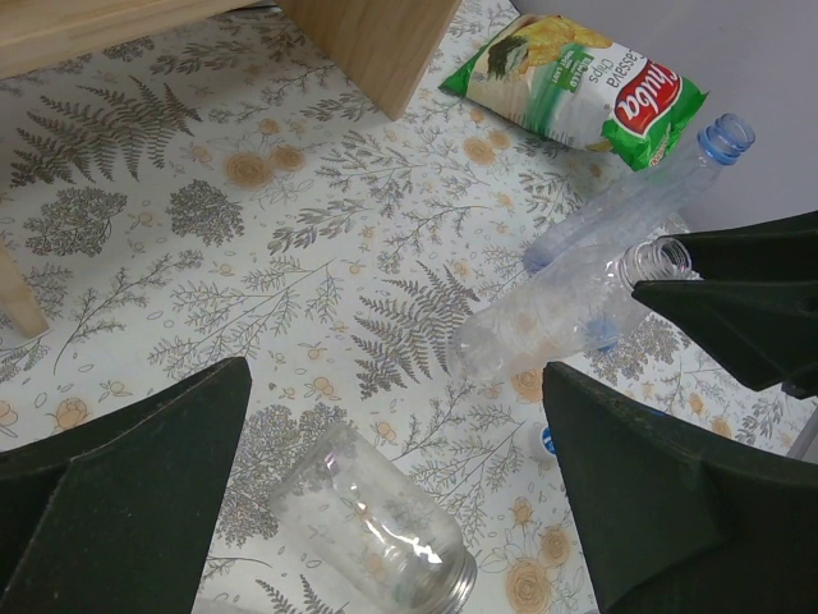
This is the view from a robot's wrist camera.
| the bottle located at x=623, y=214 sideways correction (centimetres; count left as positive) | -19.1 |
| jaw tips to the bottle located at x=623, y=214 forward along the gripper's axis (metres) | 0.255 |
